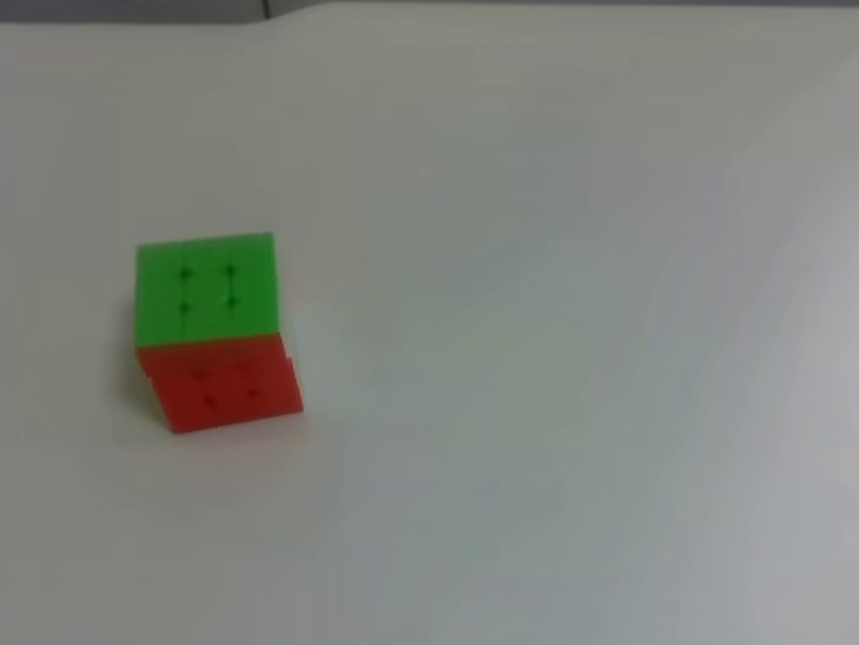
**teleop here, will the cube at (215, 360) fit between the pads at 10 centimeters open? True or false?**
true

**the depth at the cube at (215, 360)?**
The camera is 41.9 centimeters from the cube at (215, 360).

